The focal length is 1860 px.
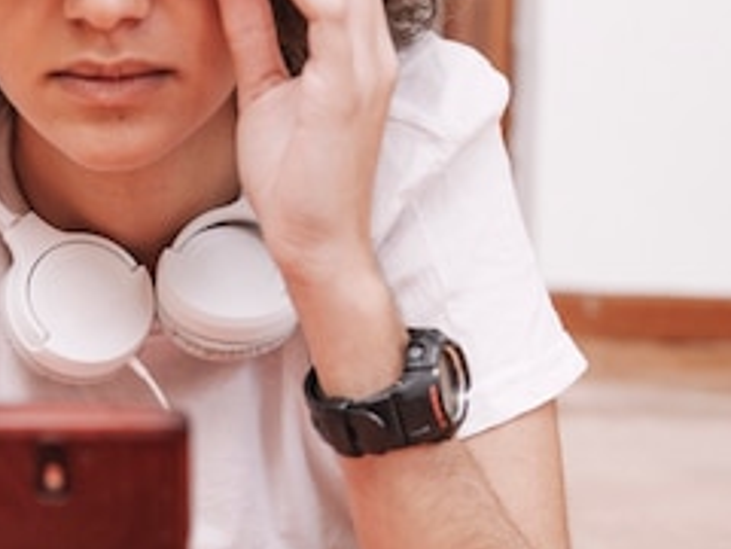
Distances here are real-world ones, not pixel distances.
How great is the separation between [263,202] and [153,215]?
0.36 feet

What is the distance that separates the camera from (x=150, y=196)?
968mm

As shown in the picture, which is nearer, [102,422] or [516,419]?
[102,422]

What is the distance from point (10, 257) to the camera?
982 millimetres

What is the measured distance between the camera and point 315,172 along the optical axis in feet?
2.86

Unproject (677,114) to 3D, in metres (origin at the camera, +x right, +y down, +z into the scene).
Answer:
(0.51, -0.26, 3.03)

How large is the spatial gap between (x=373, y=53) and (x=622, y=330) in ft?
7.30

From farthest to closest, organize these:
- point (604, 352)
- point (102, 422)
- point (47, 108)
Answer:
point (604, 352), point (47, 108), point (102, 422)

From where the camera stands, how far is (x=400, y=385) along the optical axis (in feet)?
2.86

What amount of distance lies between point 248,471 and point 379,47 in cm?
24

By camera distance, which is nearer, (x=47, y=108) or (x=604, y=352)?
(x=47, y=108)

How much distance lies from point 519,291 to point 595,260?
82.1 inches

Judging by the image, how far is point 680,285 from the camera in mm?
3073

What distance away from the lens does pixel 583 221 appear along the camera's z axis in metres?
3.04

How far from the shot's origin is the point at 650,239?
305 centimetres

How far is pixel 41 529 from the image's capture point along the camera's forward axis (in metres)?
0.55

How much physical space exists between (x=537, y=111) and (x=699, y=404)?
71cm

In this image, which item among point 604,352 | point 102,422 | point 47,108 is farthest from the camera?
point 604,352

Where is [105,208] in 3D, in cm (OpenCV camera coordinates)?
(-14, -3, 97)

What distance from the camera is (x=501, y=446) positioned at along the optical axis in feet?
3.14

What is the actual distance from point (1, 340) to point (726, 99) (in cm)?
222

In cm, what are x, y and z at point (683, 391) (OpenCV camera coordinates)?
(45, 17, 263)

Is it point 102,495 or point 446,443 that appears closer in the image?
point 102,495
